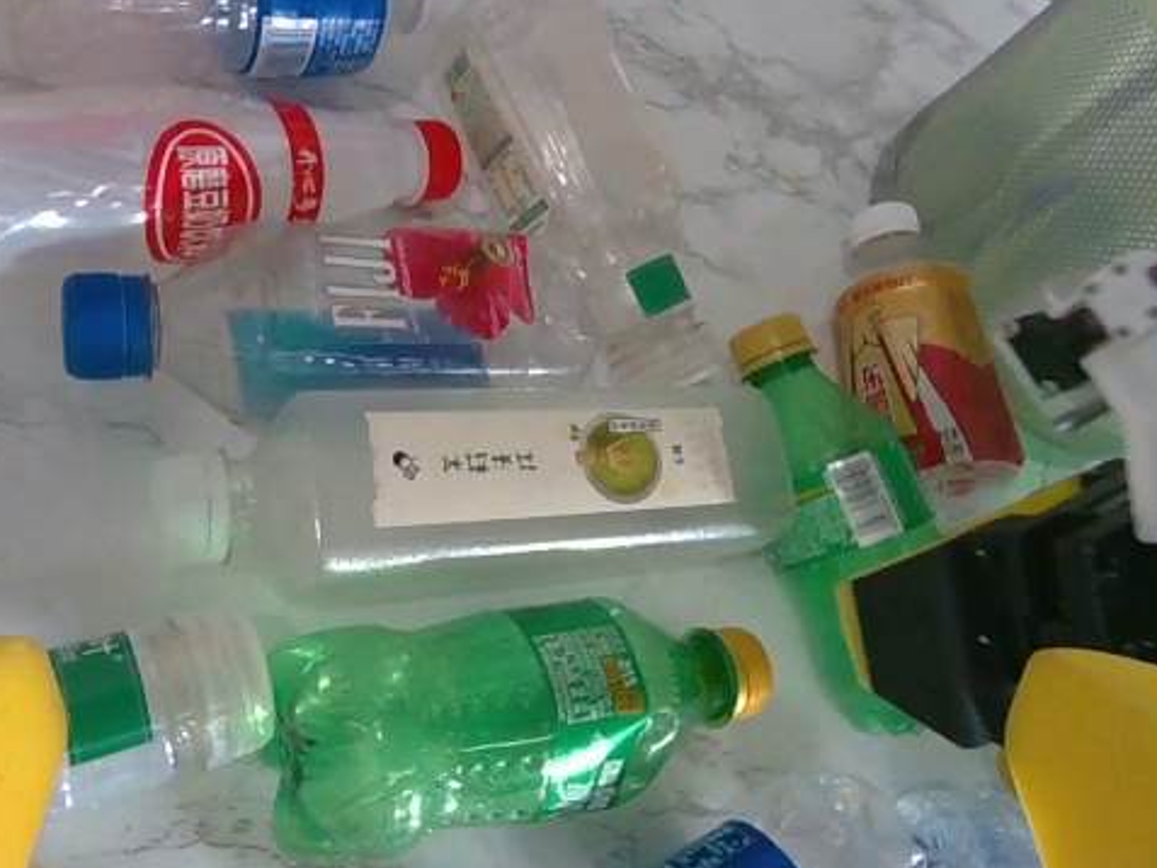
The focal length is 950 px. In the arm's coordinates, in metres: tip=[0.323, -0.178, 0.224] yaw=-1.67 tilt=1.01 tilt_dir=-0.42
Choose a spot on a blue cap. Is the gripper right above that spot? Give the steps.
Blue cap: at (110, 335)
Going straight down, the gripper lands at: (225, 758)
Error right in the picture ~ -0.047 m
Error up in the picture ~ 0.108 m
Picture right, in the arm's axes = (cos(yaw), sin(yaw)) = (cos(-1.67), sin(-1.67)) = (-0.099, -0.995)
Picture up, in the arm's axes = (-sin(yaw), cos(yaw)) = (0.995, -0.099)
Move = error right * picture right + error up * picture up = -0.047 * (-0.099, -0.995) + 0.108 * (0.995, -0.099) = (0.112, 0.036) m
Target = tip + move = (0.323, -0.178) + (0.112, 0.036) = (0.435, -0.142) m
Length of the move = sqrt(0.112**2 + 0.036**2) = 0.118 m
Lined up (within 0.02 m)? 0.118 >= 0.02, so no
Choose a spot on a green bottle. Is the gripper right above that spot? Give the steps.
Green bottle: at (520, 716)
Going straight down, the gripper lands at: (225, 758)
Error right in the picture ~ 0.072 m
Error up in the picture ~ 0.013 m
Picture right, in the arm's axes = (cos(yaw), sin(yaw)) = (cos(-1.67), sin(-1.67)) = (-0.099, -0.995)
Picture up, in the arm's axes = (-sin(yaw), cos(yaw)) = (0.995, -0.099)
Move = error right * picture right + error up * picture up = 0.072 * (-0.099, -0.995) + 0.013 * (0.995, -0.099) = (0.006, -0.073) m
Target = tip + move = (0.323, -0.178) + (0.006, -0.073) = (0.329, -0.251) m
Length of the move = sqrt(0.006**2 + (-0.073)**2) = 0.073 m
Lined up (within 0.02 m)? 0.073 >= 0.02, so no
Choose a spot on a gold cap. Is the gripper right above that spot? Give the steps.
Gold cap: at (774, 340)
Going straight down, the gripper lands at: (225, 758)
Error right in the picture ~ 0.186 m
Error up in the picture ~ 0.160 m
Picture right, in the arm's axes = (cos(yaw), sin(yaw)) = (cos(-1.67), sin(-1.67)) = (-0.099, -0.995)
Picture up, in the arm's axes = (-sin(yaw), cos(yaw)) = (0.995, -0.099)
Move = error right * picture right + error up * picture up = 0.186 * (-0.099, -0.995) + 0.160 * (0.995, -0.099) = (0.141, -0.201) m
Target = tip + move = (0.323, -0.178) + (0.141, -0.201) = (0.464, -0.379) m
Length of the move = sqrt(0.141**2 + (-0.201)**2) = 0.246 m
Lined up (within 0.02 m)? 0.246 >= 0.02, so no
